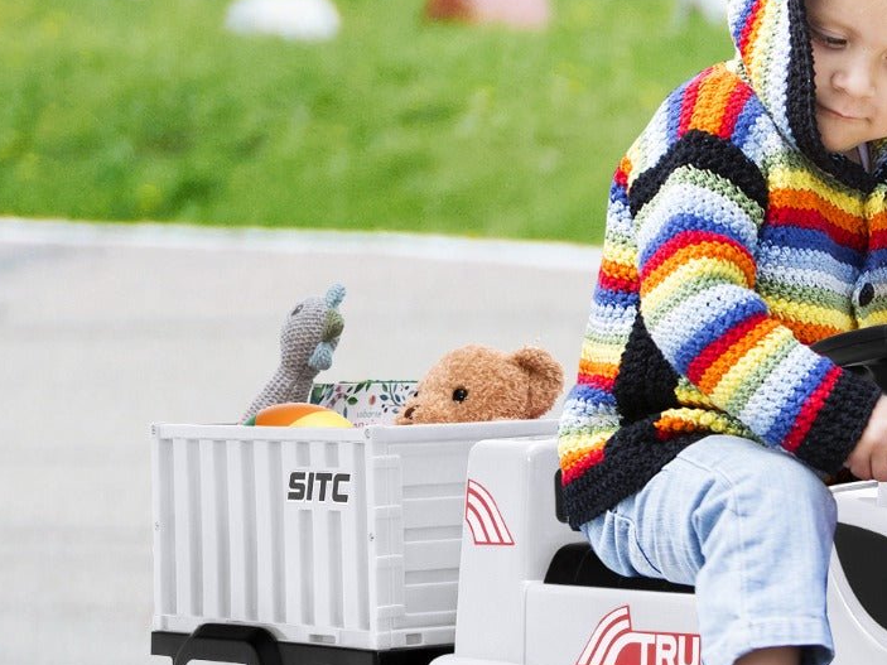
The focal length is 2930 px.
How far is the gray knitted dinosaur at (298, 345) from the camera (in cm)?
578.5
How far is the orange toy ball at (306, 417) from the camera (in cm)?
558.6
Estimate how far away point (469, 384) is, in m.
5.422
